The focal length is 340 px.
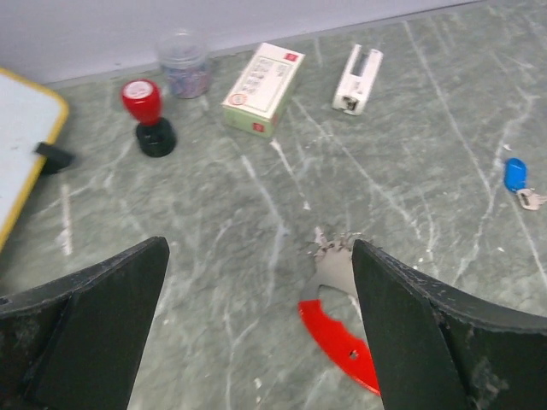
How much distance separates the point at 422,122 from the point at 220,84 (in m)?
0.251

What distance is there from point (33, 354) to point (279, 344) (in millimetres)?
225

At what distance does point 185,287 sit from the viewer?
0.290m

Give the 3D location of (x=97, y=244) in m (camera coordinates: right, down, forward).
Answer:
(-0.160, 0.034, 0.304)

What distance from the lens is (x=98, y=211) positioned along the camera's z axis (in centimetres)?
32.0

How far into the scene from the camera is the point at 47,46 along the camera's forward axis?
0.388 metres

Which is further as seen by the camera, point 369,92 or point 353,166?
point 369,92

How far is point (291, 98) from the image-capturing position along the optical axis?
0.408 meters

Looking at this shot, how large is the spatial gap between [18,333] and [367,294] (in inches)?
4.49

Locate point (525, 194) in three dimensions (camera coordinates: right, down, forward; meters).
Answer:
(0.272, -0.014, 0.356)

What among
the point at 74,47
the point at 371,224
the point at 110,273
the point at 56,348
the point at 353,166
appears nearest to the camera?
the point at 56,348

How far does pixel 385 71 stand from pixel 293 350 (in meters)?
0.371

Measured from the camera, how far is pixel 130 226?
1.033 feet

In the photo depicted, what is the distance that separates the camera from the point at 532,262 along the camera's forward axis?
0.320 metres

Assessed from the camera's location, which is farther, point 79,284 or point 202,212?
point 202,212

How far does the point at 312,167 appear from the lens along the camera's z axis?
0.360m

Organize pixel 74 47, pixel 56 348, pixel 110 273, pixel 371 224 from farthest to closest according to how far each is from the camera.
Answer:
pixel 74 47, pixel 371 224, pixel 110 273, pixel 56 348

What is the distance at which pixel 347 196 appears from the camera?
1.130 feet

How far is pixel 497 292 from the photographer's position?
0.995ft

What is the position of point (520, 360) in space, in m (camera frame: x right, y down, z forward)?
(0.042, 0.026, 0.056)

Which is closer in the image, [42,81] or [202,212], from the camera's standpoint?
[202,212]

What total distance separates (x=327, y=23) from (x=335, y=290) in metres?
0.400

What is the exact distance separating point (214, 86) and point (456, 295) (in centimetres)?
38.4
